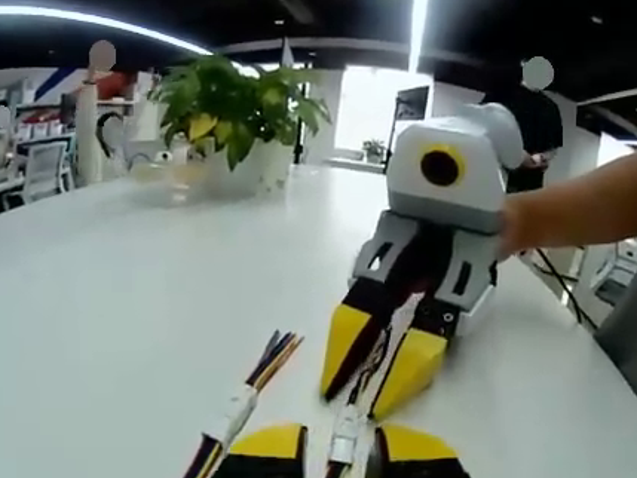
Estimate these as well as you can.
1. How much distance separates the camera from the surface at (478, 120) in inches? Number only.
7.0
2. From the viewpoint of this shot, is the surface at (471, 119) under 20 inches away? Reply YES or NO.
YES
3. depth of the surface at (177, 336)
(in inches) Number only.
7.1
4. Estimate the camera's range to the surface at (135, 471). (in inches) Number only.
3.3
